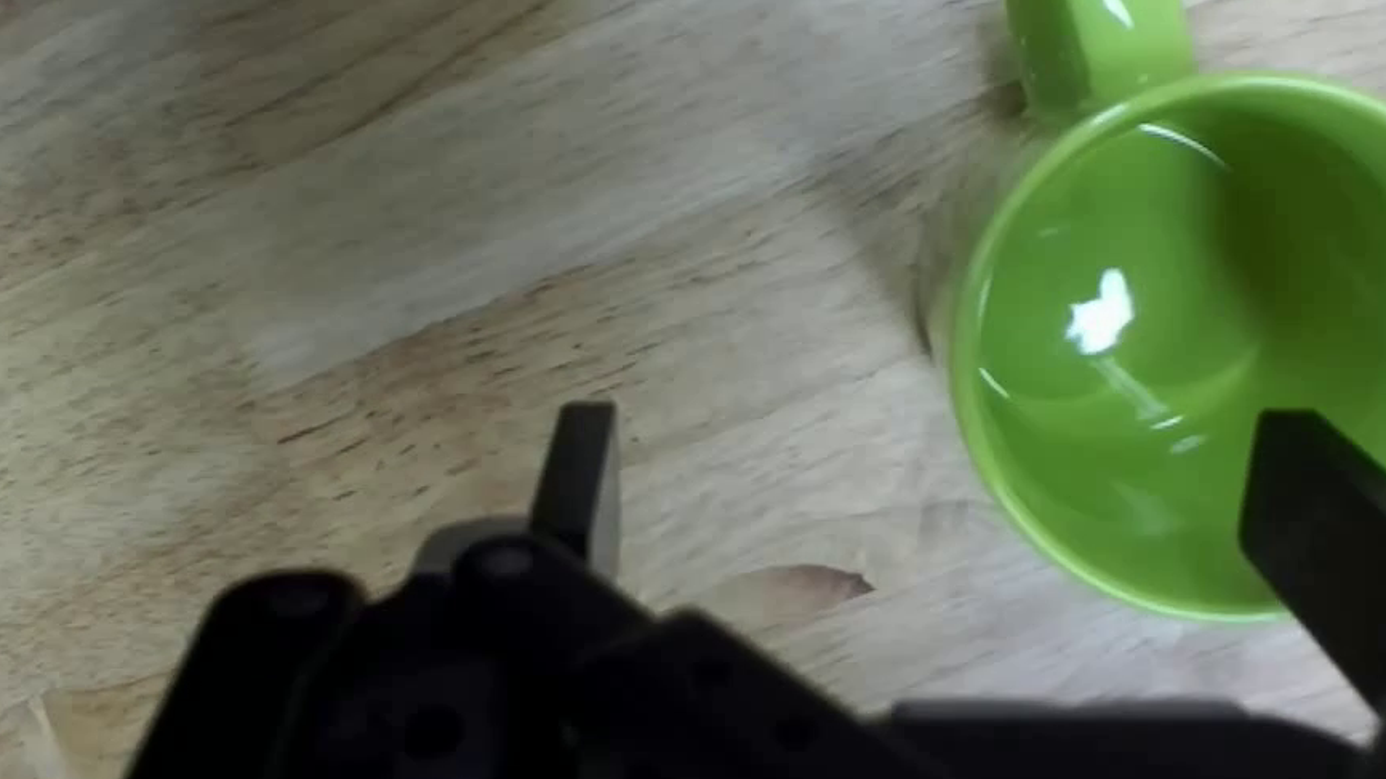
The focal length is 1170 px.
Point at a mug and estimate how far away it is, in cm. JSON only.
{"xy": [1220, 253], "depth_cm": 26.0}
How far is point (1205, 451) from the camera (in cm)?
24.7
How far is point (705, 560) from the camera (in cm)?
29.5
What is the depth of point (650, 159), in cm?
28.0
